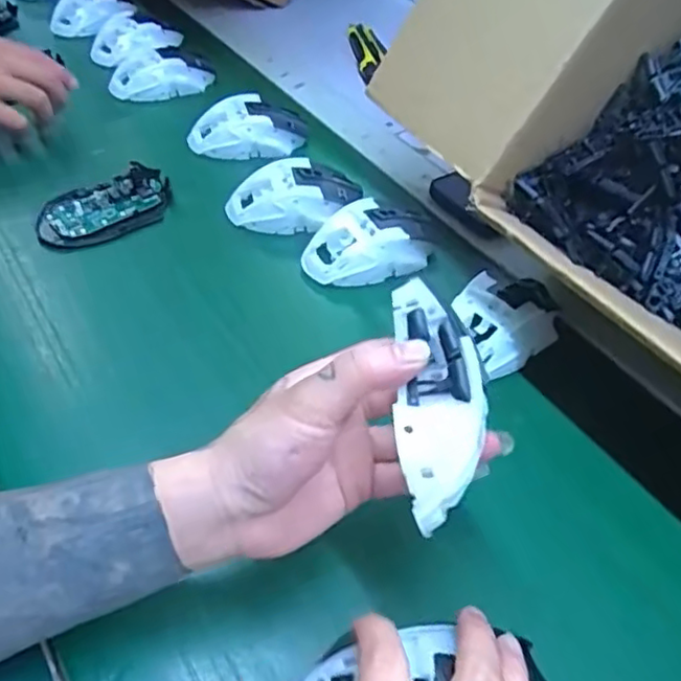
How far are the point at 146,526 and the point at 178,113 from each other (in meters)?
0.502

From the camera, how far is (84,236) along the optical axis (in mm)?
529

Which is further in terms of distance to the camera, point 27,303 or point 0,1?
point 0,1

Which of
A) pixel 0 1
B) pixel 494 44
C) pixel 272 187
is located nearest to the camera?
pixel 494 44

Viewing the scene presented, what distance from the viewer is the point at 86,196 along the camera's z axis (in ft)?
1.810

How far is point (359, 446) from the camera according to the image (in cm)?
34.7

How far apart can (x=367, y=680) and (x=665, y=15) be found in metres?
0.402

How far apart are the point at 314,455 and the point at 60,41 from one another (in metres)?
0.706

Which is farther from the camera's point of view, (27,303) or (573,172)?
(27,303)

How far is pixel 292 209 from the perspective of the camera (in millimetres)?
552

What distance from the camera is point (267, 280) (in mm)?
539

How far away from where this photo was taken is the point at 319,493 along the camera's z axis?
0.334 meters

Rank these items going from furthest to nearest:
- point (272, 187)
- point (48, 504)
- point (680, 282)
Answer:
point (272, 187), point (680, 282), point (48, 504)

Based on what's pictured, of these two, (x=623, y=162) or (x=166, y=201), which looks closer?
(x=623, y=162)

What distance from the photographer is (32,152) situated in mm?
614

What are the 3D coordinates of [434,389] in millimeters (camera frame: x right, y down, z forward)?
(40, 21, 295)

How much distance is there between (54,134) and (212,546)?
486mm

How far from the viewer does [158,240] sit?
551 mm

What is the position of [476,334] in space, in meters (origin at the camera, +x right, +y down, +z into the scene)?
(0.094, -0.005, 0.478)

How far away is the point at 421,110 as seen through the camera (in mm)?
518

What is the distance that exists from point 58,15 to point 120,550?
70.4cm

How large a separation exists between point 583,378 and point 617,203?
0.156 meters

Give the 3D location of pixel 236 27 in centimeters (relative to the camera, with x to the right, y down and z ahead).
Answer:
(-13.8, -41.5, 86.6)
